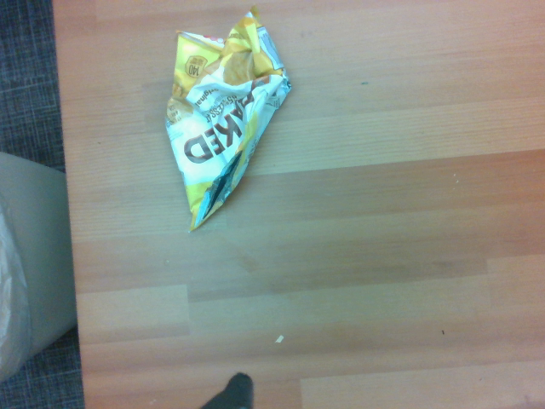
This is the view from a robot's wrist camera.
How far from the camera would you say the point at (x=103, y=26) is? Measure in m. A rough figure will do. 0.42 meters
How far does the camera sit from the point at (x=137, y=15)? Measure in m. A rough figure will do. 0.42 meters
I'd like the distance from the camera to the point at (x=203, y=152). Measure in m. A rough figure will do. 0.40 meters
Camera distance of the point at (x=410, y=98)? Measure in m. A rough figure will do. 0.42 meters
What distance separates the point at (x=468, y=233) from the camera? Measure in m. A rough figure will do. 0.43 meters
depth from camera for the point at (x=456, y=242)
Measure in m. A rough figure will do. 0.43 meters
